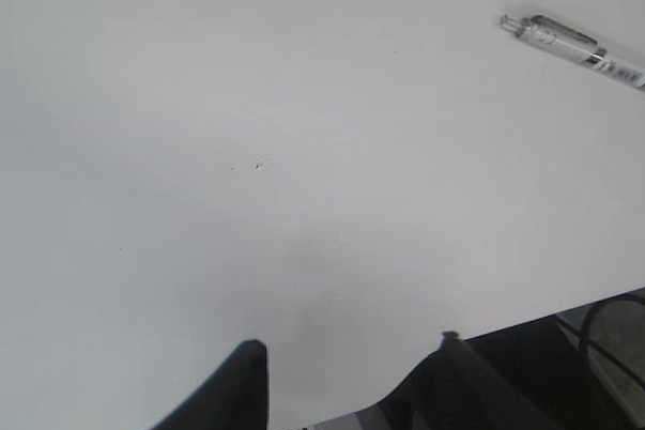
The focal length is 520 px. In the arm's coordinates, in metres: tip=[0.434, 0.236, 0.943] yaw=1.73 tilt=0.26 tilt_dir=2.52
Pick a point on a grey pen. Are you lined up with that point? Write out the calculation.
Grey pen: pixel (538, 31)
Spot straight below the gripper: (288, 238)
Gap right in the image ≈ 0.137 m
Gap up in the image ≈ 0.113 m
Image right, in the arm's axes = (cos(yaw), sin(yaw)) = (cos(1.73), sin(1.73)) = (-0.159, 0.987)
Image up, in the arm's axes = (-sin(yaw), cos(yaw)) = (-0.987, -0.159)
Move = gap right * image right + gap up * image up = 0.137 * (-0.159, 0.987) + 0.113 * (-0.987, -0.159) = (-0.133, 0.117) m
Target = tip + move = (0.434, 0.236) + (-0.133, 0.117) = (0.301, 0.353) m
Length of the move = sqrt((-0.133)^2 + 0.117^2) = 0.177 m
Lined up (within 0.02 m)? 0.177 >= 0.02, so no
